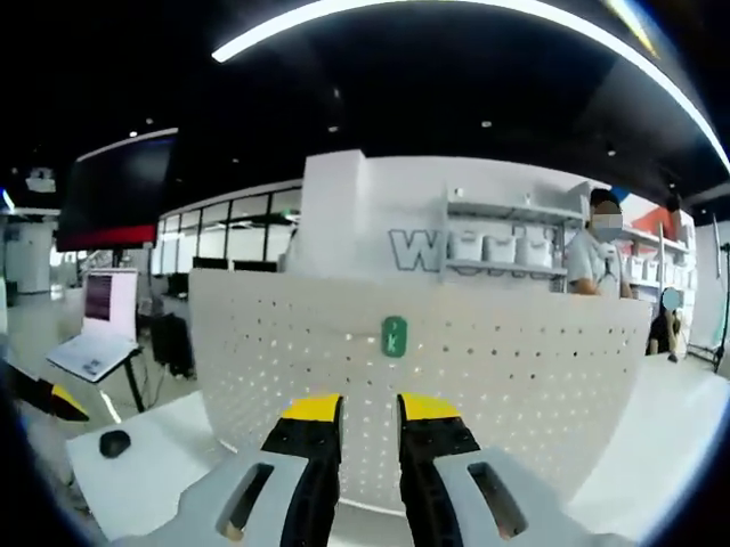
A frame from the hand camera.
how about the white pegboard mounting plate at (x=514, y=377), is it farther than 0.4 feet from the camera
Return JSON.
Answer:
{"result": true}
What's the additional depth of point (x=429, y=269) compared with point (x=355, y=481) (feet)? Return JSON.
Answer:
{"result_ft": 7.8}
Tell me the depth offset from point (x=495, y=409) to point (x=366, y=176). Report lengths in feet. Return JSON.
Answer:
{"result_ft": 8.4}
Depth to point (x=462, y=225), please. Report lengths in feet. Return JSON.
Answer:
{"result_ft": 8.0}
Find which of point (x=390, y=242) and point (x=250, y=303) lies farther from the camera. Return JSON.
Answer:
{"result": "point (x=390, y=242)"}
